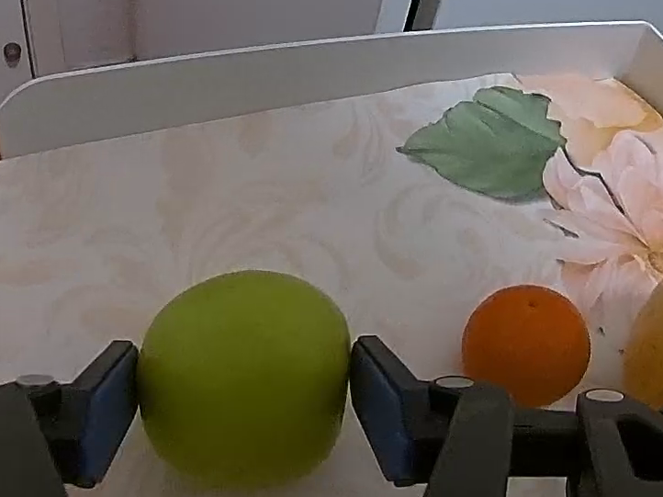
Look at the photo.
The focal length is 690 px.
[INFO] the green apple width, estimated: 0.04 metres
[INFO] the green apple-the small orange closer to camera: the green apple
